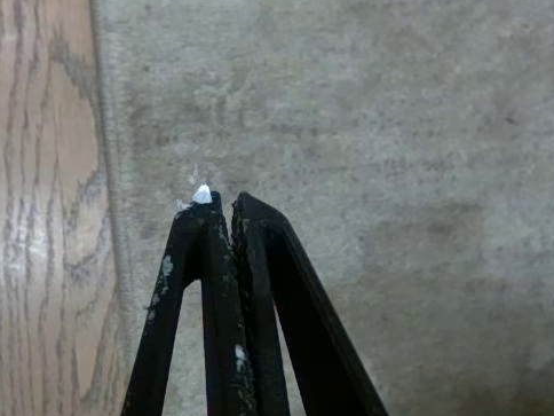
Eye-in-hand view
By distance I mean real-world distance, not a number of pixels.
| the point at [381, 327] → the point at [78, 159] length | 26.1cm. |
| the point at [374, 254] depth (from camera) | 57.7cm. |
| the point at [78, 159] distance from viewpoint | 55.5cm. |
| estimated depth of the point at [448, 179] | 58.8cm. |
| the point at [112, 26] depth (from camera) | 55.9cm. |
